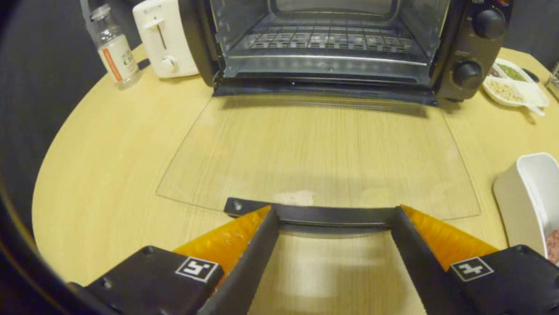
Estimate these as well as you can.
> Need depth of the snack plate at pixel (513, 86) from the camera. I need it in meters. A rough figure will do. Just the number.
0.22
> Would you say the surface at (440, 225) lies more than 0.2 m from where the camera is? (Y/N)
N
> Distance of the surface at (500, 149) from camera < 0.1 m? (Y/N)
N
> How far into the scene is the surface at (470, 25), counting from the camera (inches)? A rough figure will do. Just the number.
5
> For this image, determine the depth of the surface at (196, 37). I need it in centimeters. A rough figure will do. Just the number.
22
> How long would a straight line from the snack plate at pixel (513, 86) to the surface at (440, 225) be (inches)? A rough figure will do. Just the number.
15
